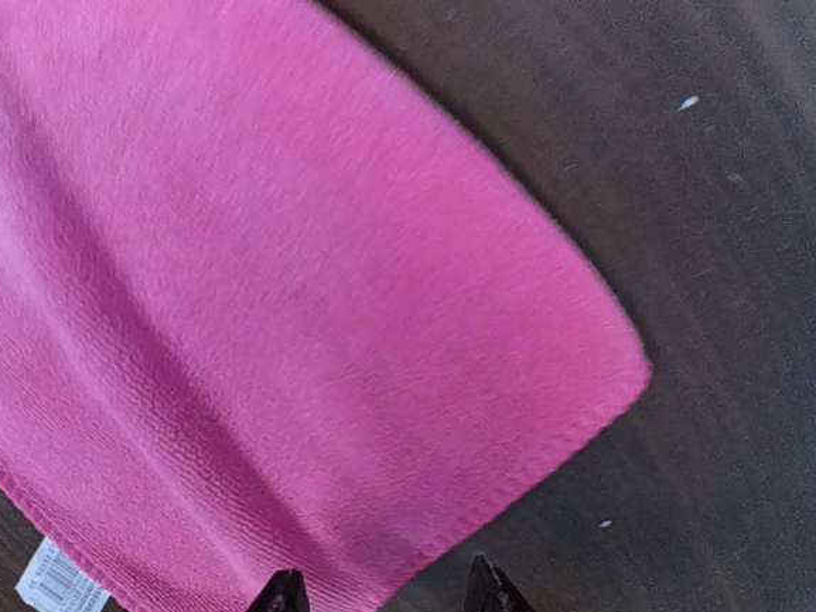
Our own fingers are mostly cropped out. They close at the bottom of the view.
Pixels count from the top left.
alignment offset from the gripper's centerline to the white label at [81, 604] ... 10.1 cm left, then 4.2 cm down
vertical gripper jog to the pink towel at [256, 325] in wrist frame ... 4.9 cm up
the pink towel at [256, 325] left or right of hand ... left
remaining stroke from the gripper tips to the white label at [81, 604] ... 1.1 cm
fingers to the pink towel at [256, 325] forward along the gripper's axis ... 3.0 cm
